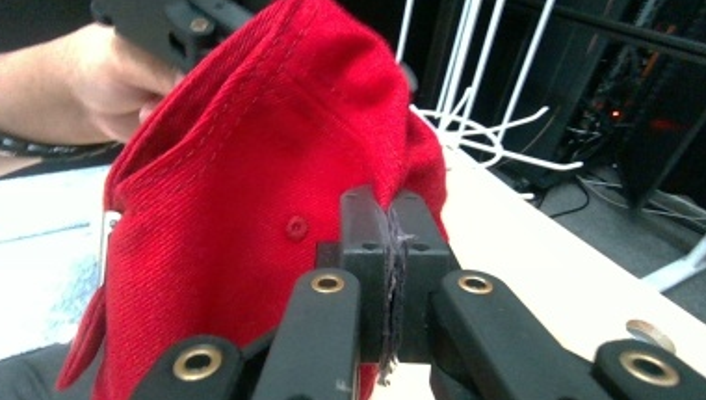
How far is the surface at (615, 168) from where the picture was taken? Round it. roughly 202cm
hey which is further back, the surface at (205, 108) or the surface at (580, 51) the surface at (580, 51)
Is the surface at (339, 71) or the surface at (171, 60) the nearer one? the surface at (339, 71)
Say the depth of the surface at (290, 79). Round it. roughly 10cm
how far away is the surface at (575, 41) from the camera in this shot
Round it. roughly 148cm
how far the surface at (205, 108) from the surface at (290, 79)
Round it. roughly 2cm
The surface at (171, 60) is how far from the surface at (575, 41)? Round it. roughly 168cm
